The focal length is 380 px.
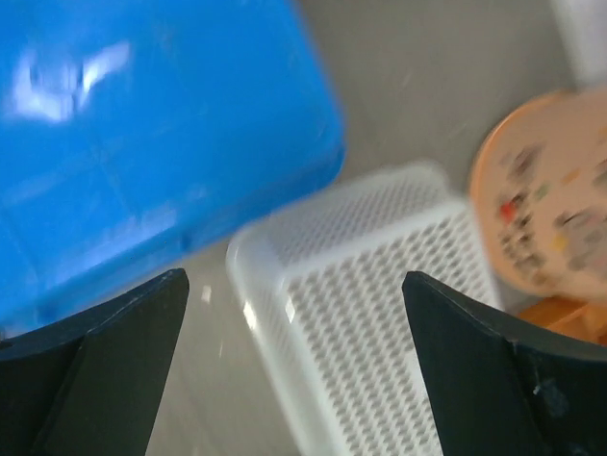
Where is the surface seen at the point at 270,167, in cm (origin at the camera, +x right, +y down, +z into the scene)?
(-2.4, -4.4, 27.9)

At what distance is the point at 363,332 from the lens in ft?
1.07

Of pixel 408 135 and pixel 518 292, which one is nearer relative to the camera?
pixel 408 135

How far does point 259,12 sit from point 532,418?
27.9 centimetres

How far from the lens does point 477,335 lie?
89mm

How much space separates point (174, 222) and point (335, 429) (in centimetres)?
22.5

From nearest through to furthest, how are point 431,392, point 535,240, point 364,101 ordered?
point 431,392 < point 535,240 < point 364,101

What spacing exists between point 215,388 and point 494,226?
0.35 m

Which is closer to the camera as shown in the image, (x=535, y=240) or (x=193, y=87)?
(x=193, y=87)

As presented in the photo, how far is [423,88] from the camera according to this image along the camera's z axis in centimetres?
42.3

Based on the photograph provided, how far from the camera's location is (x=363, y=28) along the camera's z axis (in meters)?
0.40

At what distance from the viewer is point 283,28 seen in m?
0.27

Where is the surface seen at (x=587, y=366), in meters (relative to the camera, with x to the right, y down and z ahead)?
(0.042, 0.020, 0.055)

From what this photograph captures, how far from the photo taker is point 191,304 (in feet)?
1.30

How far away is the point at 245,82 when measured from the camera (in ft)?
0.88

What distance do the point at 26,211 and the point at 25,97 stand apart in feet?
0.24

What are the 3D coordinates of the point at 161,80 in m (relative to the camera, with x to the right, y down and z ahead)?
(-0.097, -0.100, 0.256)

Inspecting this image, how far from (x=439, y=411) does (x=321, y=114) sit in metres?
0.22

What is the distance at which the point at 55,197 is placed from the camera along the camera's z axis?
25.1 cm

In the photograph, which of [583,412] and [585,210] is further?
[585,210]

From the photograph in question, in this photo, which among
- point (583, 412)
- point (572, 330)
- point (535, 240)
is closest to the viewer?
point (583, 412)

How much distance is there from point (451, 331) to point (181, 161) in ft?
0.71

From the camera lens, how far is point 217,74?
0.26m
